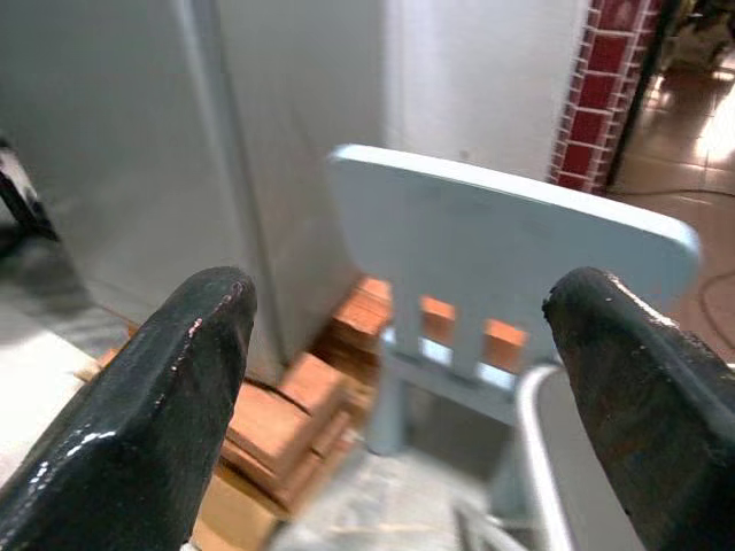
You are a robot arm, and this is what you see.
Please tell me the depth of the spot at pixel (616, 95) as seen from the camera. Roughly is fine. 62 cm
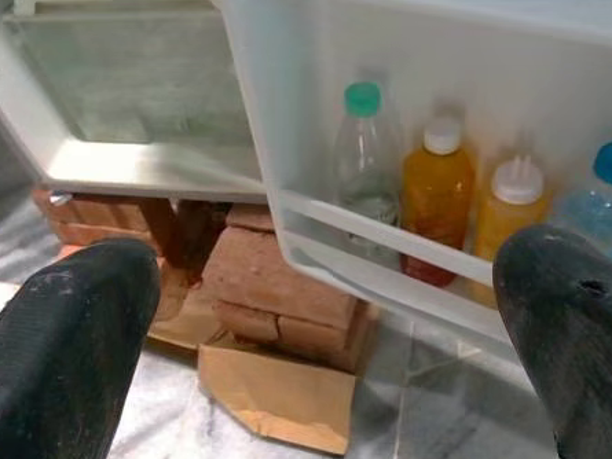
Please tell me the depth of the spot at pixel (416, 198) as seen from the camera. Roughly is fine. 48 cm
